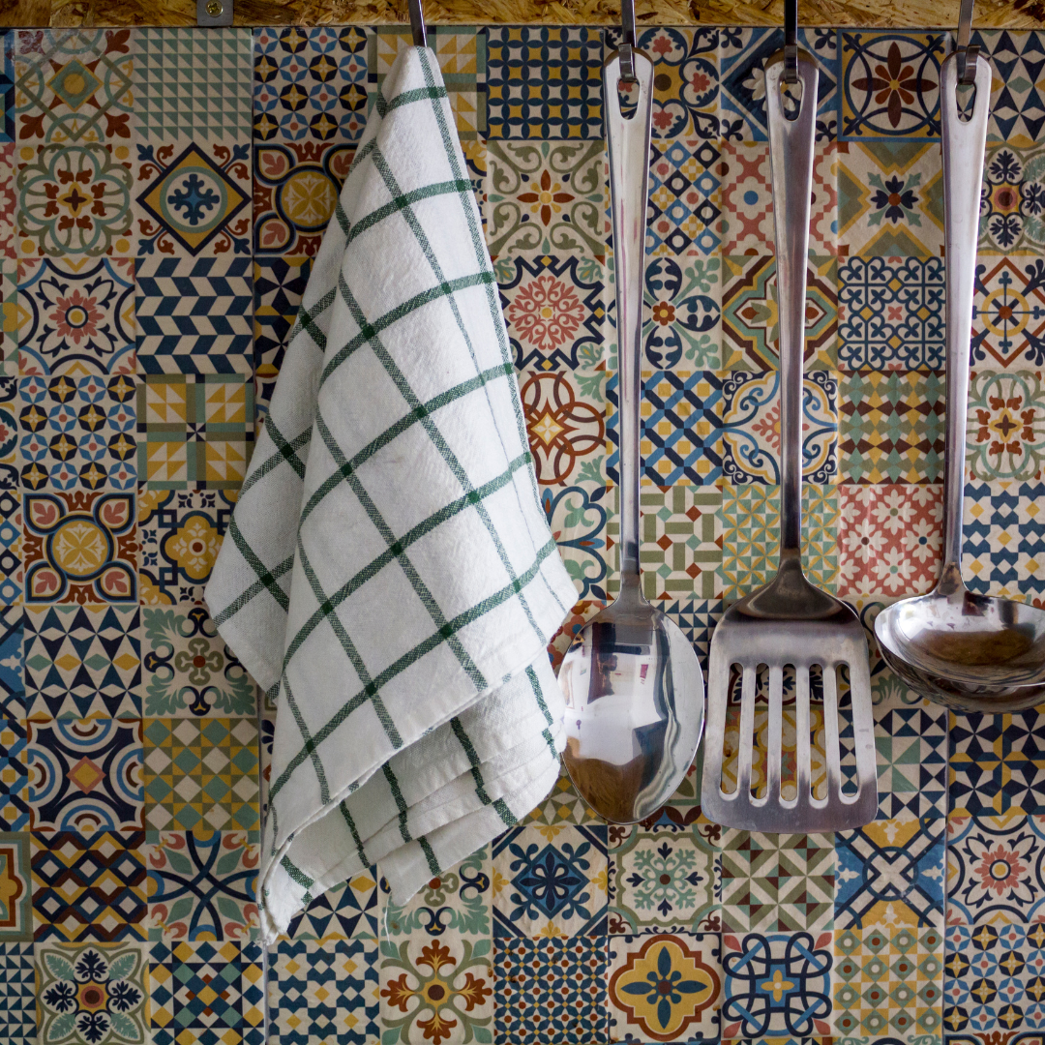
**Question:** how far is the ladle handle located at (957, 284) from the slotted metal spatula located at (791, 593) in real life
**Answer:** Around 15.5 cm.

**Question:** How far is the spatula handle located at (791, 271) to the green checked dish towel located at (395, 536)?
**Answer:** Around 21.2 cm.

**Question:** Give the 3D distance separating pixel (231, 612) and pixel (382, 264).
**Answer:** Around 16.4 cm.

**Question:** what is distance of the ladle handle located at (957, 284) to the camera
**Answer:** Around 50.0 cm.

